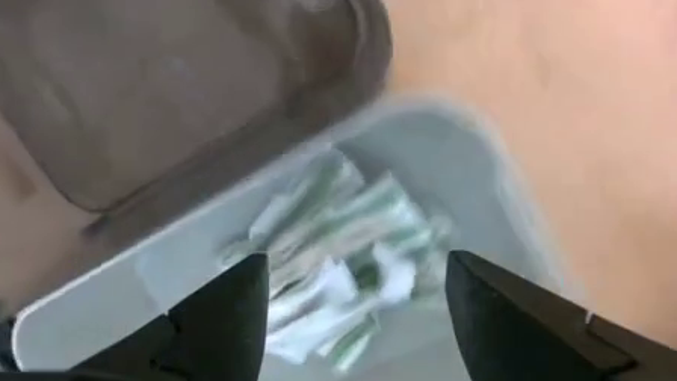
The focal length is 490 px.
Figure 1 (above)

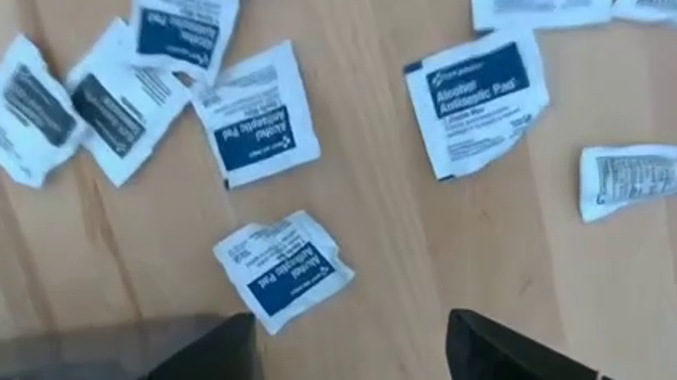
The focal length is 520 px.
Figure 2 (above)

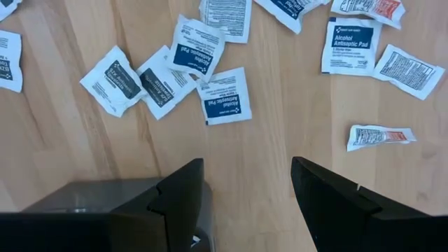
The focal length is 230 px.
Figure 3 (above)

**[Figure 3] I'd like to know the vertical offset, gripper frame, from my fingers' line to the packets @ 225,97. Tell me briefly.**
Approximately 6 mm up.

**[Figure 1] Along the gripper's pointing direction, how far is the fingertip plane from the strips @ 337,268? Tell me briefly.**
Approximately 108 mm.

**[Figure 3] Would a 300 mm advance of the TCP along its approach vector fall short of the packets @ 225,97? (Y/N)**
N

